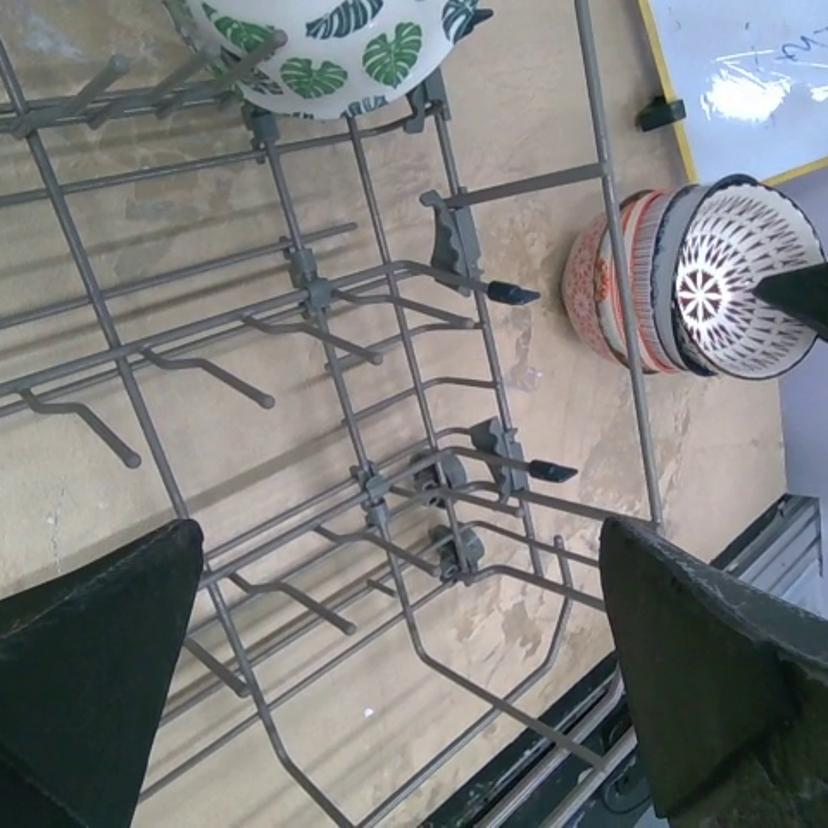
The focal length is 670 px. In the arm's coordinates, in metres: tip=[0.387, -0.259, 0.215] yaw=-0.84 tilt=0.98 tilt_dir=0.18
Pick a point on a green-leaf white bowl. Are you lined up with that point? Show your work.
Green-leaf white bowl: at (352, 56)
Going straight down, the gripper lands at: (163, 463)
Error right in the picture ≈ 0.029 m
Error up in the picture ≈ 0.138 m
Picture right, in the arm's axes = (cos(yaw), sin(yaw)) = (cos(-0.84), sin(-0.84)) = (0.667, -0.745)
Picture up, in the arm's axes = (-sin(yaw), cos(yaw)) = (0.745, 0.667)
Move = error right × picture right + error up × picture up = 0.029 × (0.667, -0.745) + 0.138 × (0.745, 0.667) = (0.122, 0.070) m
New position = tip + move = (0.387, -0.259) + (0.122, 0.070) = (0.509, -0.189) m
Distance to move = √(0.122² + 0.070²) = 0.141 m
Lined up (within 0.02 m)? 0.141 ≥ 0.02, so no
